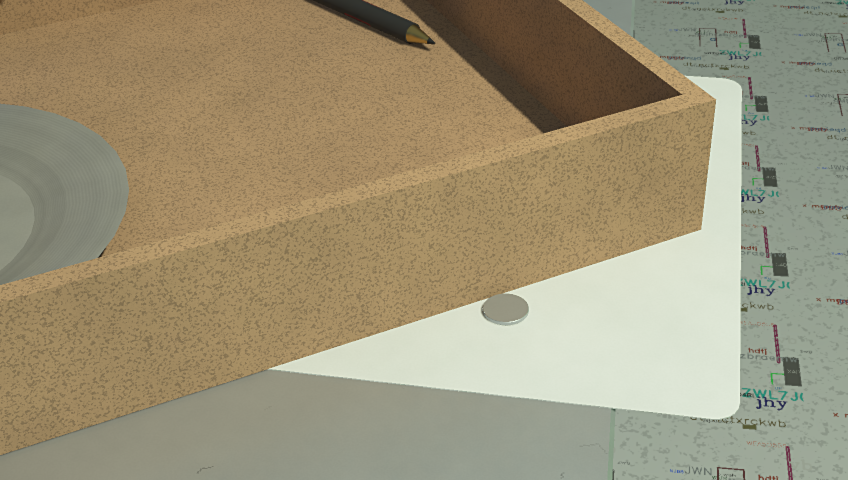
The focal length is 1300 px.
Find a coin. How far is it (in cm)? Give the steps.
Pixel: (505, 309)
Endpoints: (483, 309), (528, 309)
Size in the image = 528 - 483 = 45 px
Actual size ~ 2.1 cm
Distance from the camera = focal length * actual size / size in the image = 1300 * 2.1 / 45 = 60.7 cm
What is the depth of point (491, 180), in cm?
57.7
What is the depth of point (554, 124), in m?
0.74
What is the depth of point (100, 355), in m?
0.54
